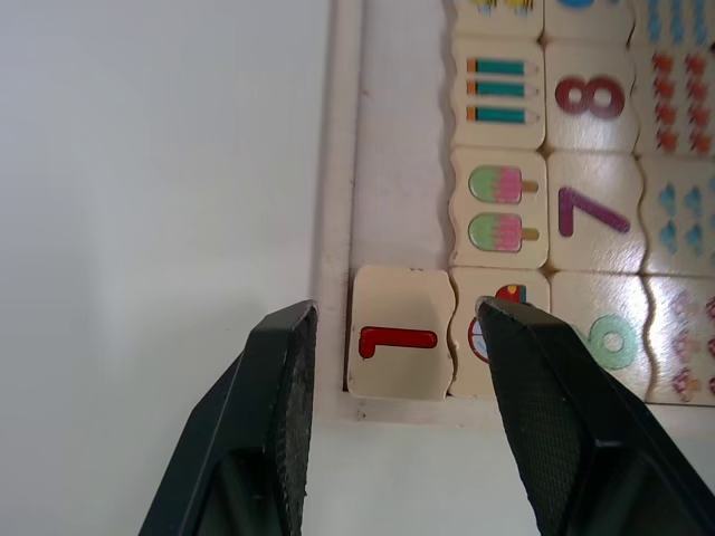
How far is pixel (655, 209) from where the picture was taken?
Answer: It's roughly 4.9 in from the lens.
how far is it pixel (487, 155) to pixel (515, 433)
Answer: 3.1 in
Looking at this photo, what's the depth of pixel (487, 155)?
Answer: Close to 5.0 in.
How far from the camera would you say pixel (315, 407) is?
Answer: About 4.6 in.
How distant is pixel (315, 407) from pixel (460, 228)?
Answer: roughly 2.5 in
